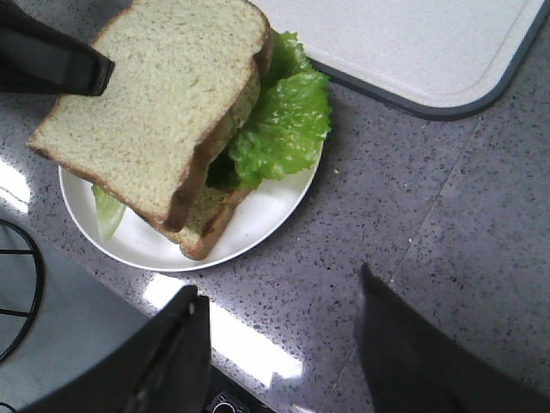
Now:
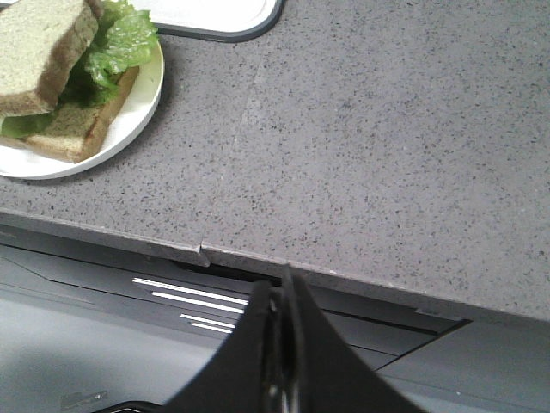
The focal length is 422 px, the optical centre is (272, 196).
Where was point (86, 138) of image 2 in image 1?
[205, 233]
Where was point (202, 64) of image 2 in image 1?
[372, 144]
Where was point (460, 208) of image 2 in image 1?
out of view
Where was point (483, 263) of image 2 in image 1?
out of view
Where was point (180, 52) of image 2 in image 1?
[347, 117]
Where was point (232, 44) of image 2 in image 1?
[422, 120]
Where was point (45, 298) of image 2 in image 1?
hidden
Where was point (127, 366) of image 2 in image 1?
hidden
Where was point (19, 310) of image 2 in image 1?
hidden
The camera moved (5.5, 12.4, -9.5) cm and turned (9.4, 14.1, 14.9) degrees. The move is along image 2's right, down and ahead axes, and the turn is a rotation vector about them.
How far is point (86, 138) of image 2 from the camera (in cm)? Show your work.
Same point in image 1: (205, 233)
Lens distortion: small
Without the rotation = (205, 233) rotated by (-9.4, -14.1, -14.9) degrees = (112, 342)
Disparity in y = 342 - 138 = 204 px
Pixels from centre = 342 - 196 = 146 px
Depth = (focal length × move down - pixels from centre × move ahead) / disparity = (422 × 12.4 - 146 × (-9.5)) / 204 = (5232.8 - (-1387)) / 204 = 6619.8 / 204 = 32.5 cm
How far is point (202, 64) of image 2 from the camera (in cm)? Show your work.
Same point in image 1: (372, 144)
Lens distortion: small
Without the rotation = (372, 144) rotated by (-9.4, -14.1, -14.9) degrees = (260, 204)
Disparity in y = 204 - 64 = 140 px
Pixels from centre = 204 - 196 = 8 px
Depth = (focal length × move down - pixels from centre × move ahead) / disparity = (422 × 12.4 - 8 × (-9.5)) / 140 = (5232.8 - (-76)) / 140 = 5308.8 / 140 = 37.9 cm
